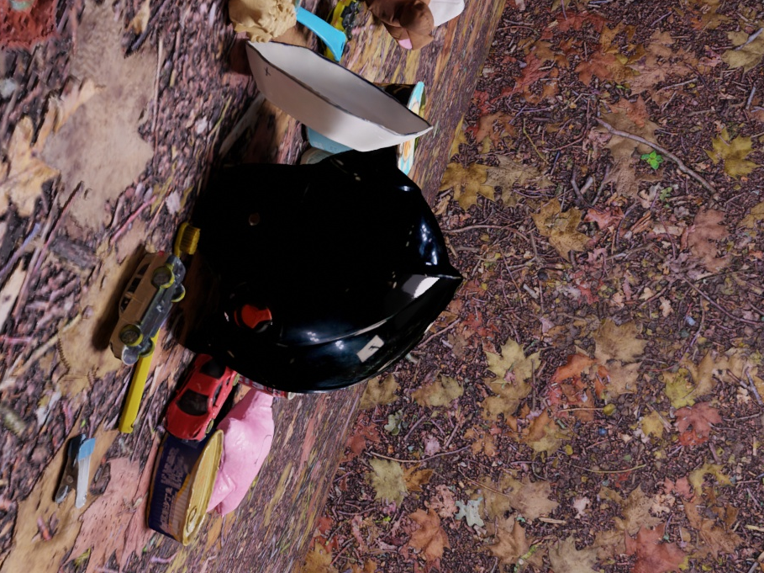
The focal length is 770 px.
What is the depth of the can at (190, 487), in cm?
83.7
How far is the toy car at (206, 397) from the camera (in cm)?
79.1
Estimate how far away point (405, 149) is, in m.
0.846
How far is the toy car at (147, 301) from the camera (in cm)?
59.6
